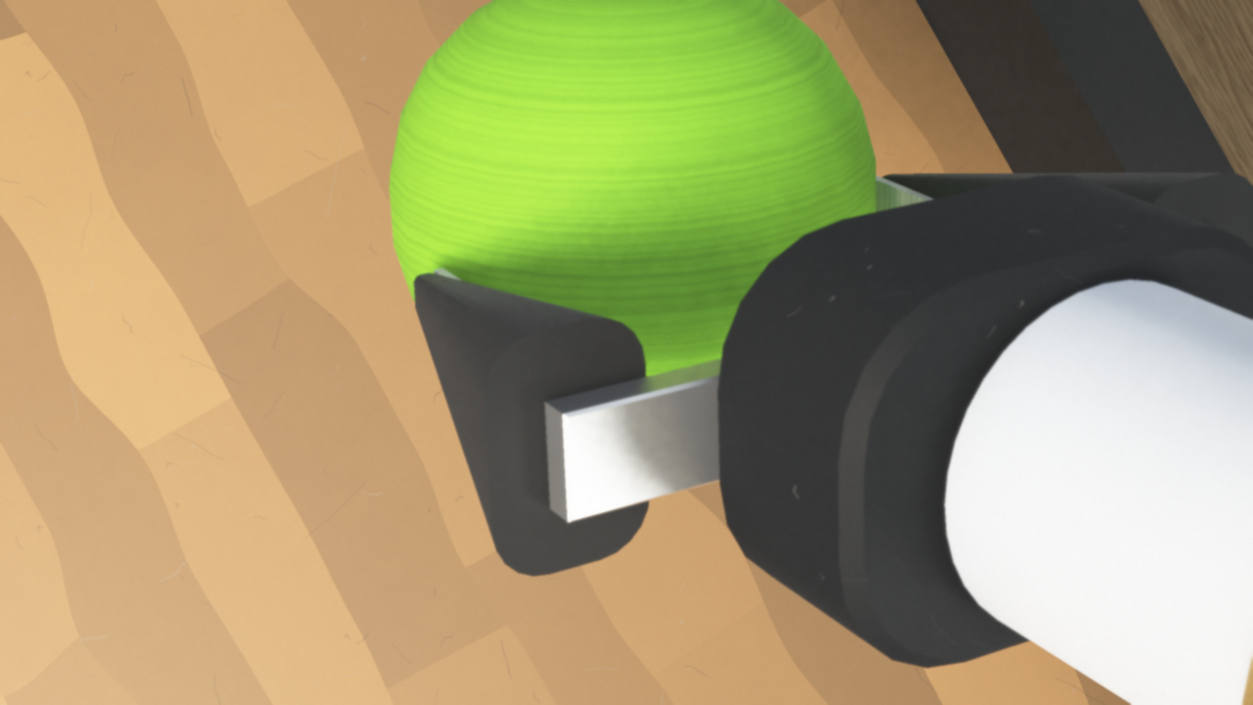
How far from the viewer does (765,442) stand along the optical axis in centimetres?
30.6

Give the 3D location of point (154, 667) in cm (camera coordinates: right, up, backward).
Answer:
(-12.3, -8.2, -62.0)

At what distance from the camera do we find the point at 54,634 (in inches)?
24.41

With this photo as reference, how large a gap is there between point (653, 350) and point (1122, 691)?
0.372 feet

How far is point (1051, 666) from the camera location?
2.034 ft

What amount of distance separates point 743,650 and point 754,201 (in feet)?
0.90

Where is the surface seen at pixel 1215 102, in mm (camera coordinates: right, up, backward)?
(377, 160, -1526)

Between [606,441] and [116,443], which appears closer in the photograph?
[606,441]

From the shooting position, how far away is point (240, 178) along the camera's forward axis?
619 mm

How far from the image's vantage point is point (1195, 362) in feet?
0.90

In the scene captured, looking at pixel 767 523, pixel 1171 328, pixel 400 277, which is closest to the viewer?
pixel 1171 328

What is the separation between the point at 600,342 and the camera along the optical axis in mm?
313

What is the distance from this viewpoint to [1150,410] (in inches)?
10.69

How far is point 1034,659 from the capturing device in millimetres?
620

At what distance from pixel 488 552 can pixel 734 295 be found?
26.4cm

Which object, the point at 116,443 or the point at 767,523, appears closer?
the point at 767,523

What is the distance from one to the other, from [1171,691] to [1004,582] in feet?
0.10

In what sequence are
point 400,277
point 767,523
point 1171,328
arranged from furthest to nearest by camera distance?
point 400,277 > point 767,523 > point 1171,328

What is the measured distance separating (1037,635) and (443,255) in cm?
12.6

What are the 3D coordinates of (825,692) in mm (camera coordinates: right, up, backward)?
(52, -89, -620)

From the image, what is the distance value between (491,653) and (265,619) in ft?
0.20

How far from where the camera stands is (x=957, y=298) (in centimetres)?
29.1

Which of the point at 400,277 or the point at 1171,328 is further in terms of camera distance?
the point at 400,277
